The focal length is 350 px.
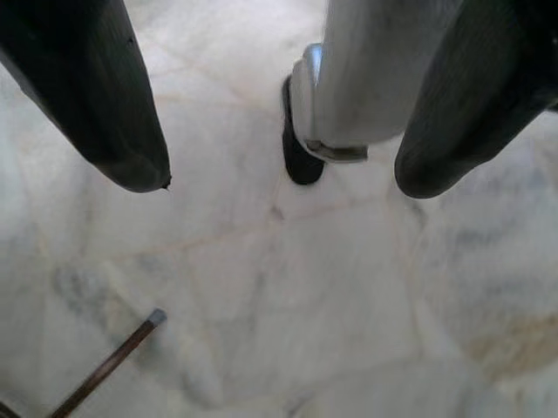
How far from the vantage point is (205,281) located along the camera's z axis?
616 mm

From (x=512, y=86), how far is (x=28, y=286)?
0.73 meters

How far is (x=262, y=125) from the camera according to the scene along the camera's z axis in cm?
61.0

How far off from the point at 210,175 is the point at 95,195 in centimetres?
20.2

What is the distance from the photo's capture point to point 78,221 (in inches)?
23.57

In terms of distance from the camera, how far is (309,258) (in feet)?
2.05

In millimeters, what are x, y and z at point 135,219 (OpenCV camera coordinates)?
(-251, 13, 604)

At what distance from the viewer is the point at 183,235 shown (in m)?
0.61

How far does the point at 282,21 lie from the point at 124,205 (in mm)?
425

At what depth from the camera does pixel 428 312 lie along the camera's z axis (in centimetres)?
64.3

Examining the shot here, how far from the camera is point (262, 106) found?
608mm

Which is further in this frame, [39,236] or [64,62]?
[39,236]

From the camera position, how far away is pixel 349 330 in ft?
2.09

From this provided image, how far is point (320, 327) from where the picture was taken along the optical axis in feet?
2.08

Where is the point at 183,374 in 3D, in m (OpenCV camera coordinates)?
(-0.173, 0.293, 0.620)

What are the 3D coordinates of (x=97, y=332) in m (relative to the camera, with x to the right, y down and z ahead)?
(-0.320, 0.211, 0.603)

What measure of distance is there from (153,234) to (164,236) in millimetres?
18

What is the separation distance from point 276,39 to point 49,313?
62.2 cm

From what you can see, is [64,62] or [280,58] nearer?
[64,62]

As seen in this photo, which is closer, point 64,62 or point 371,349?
point 64,62

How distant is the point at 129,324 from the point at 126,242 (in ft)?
0.47
